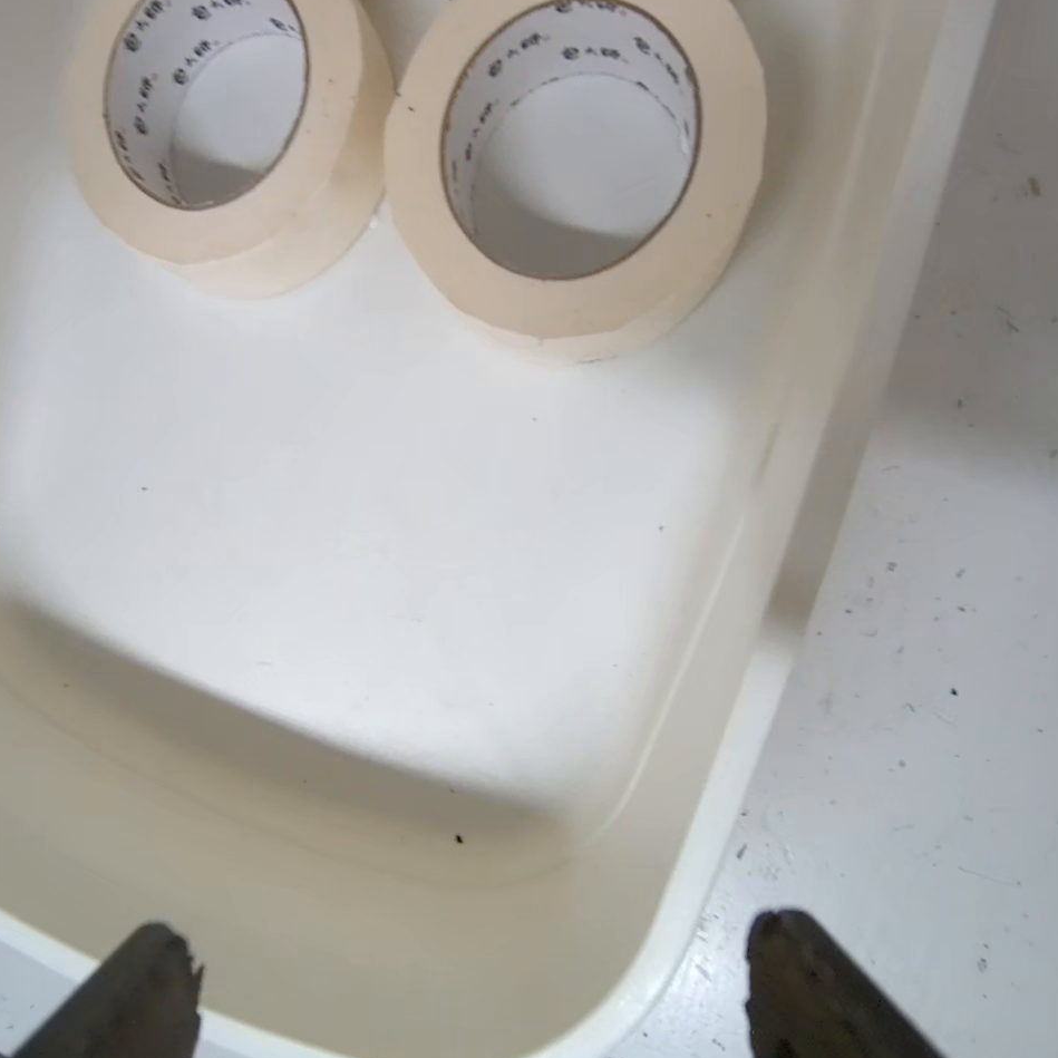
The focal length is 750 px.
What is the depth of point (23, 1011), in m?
0.323
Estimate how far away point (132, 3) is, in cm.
26.4
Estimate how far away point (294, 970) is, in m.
0.226
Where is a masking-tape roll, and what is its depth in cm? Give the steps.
Pixel: (600, 1)
Endpoints: (403, 79), (751, 201)
Span in pixels = √((751 - 403)² + (201 - 79)²) = 369 px
True span ≈ 11.6 cm
Depth = focal length × true span / span in pixels = 750 × 11.6 / 369 = 23.6 cm
